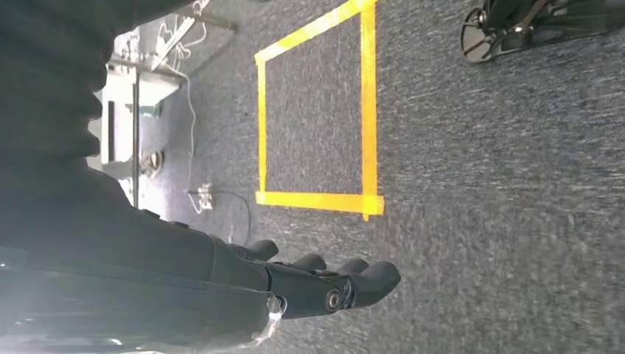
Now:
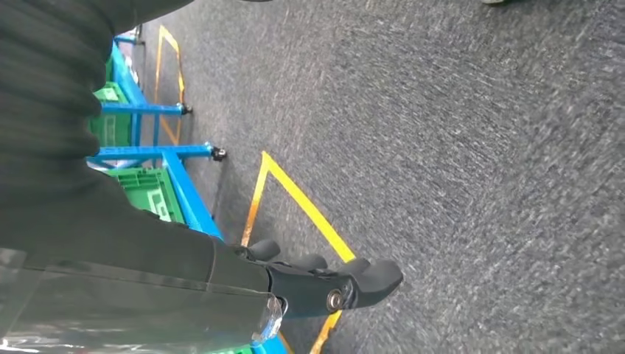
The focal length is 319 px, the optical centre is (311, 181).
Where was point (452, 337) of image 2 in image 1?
out of view
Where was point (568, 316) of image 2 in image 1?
out of view
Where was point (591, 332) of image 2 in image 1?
out of view
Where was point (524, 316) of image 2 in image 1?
out of view
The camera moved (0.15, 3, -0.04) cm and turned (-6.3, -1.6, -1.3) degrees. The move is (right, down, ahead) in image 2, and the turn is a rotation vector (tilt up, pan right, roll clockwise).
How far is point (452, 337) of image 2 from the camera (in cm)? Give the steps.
Same point in image 1: out of view, so can't triangulate
Estimated depth ≈ 44.8 cm
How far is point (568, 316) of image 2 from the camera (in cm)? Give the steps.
Same point in image 1: out of view, so can't triangulate
Estimated depth ≈ 34.3 cm
